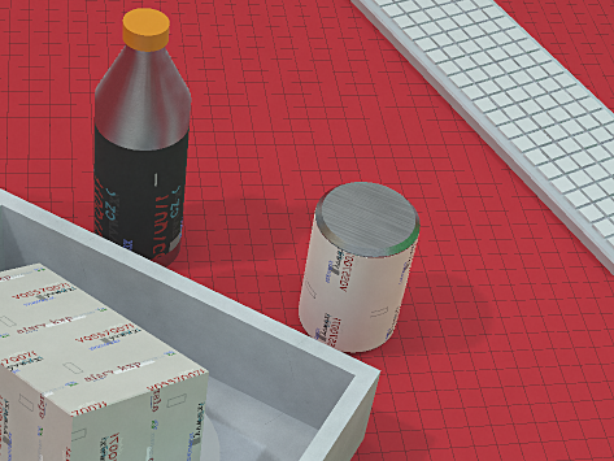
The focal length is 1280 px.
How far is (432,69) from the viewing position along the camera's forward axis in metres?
1.171

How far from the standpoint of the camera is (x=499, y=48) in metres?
1.202

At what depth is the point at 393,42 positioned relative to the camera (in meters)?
1.207

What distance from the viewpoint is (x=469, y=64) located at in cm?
117.8

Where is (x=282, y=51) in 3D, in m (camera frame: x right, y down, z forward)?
(-0.023, -0.166, 1.185)

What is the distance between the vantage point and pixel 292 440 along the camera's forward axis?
87.3cm

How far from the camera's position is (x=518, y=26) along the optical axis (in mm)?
1237

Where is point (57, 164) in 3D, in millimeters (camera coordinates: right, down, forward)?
(-199, -53, 1042)

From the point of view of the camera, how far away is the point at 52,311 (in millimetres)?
812

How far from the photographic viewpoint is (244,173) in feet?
3.481

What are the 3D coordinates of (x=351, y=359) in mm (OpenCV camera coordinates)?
(29, 84, 836)

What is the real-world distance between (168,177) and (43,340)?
0.179 m

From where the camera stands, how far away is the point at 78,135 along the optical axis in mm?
1069
